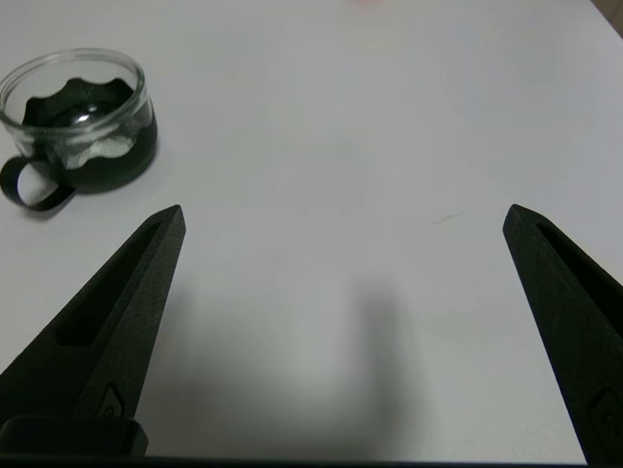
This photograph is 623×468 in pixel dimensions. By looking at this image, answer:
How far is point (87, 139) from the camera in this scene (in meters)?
0.208

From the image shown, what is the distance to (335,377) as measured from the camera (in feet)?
0.627

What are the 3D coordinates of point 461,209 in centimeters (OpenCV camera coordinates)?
(9.0, -1.5, 25.4)

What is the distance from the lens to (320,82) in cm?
32.1

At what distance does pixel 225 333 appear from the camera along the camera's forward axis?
0.201 meters

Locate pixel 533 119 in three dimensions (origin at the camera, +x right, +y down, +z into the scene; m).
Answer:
(0.163, -0.084, 0.309)

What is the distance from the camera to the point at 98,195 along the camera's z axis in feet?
0.804

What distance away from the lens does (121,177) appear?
237 millimetres

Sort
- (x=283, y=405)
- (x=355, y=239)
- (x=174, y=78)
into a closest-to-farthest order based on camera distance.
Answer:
1. (x=283, y=405)
2. (x=355, y=239)
3. (x=174, y=78)

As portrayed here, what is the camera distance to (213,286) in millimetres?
215

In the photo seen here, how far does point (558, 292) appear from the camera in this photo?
0.296 feet

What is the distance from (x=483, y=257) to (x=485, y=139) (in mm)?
100

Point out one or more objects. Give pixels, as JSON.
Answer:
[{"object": "glass bowl", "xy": [75, 123]}]

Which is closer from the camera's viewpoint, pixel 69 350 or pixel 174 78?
pixel 69 350

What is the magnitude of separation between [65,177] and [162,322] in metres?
0.096

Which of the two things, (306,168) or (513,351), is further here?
(306,168)

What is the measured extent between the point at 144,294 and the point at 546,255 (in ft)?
0.295

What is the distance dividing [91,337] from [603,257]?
0.860ft
